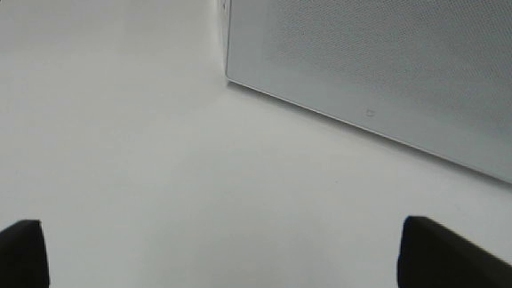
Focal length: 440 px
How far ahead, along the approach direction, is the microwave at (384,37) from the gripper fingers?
Looks like 28 centimetres.
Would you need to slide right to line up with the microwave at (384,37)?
yep
